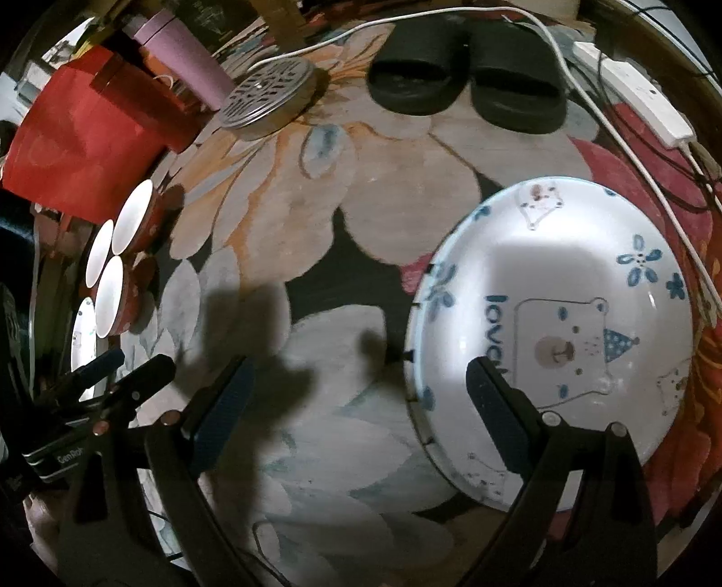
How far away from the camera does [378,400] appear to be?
173mm

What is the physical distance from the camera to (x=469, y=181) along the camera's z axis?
18.8cm

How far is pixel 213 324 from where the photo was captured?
0.23 metres

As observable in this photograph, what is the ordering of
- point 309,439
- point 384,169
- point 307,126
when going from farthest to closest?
point 307,126 → point 384,169 → point 309,439

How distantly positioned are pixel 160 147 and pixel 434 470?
0.60 meters

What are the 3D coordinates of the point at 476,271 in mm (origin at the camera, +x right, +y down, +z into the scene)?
(64, -12, 145)

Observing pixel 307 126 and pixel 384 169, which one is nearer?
pixel 384 169

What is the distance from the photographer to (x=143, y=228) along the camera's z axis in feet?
0.83

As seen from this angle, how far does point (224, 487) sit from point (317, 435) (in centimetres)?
12.6

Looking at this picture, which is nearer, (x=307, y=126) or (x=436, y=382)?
(x=436, y=382)

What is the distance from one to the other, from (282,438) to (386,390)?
91 mm

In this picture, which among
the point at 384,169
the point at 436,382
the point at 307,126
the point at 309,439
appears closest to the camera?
the point at 436,382

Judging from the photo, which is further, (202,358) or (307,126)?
(307,126)

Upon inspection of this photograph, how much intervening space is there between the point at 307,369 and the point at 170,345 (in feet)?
0.58

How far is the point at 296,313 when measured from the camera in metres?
0.20

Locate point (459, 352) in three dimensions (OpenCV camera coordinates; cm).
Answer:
(5.4, 3.2, 14.4)

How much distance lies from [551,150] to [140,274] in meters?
0.50

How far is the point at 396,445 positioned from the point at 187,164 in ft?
1.45

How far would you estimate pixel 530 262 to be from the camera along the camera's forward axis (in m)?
0.14

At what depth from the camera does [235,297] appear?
0.23 m

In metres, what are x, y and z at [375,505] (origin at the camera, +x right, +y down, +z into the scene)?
(0.011, 0.149, 0.153)

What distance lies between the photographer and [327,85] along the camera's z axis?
0.27 metres

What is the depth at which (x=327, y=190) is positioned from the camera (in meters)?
0.23
